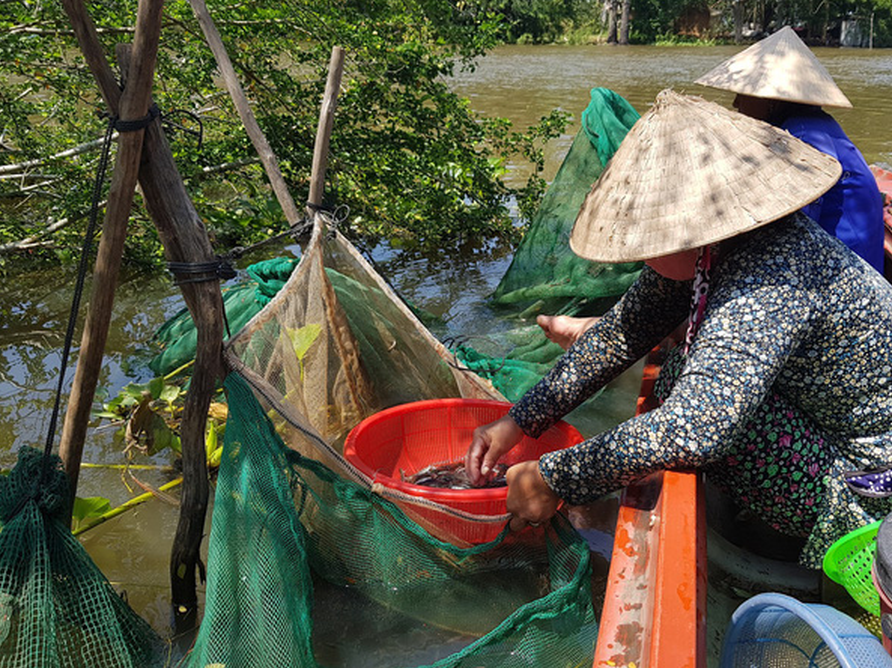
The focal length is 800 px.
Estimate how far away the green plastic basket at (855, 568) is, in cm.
166.6
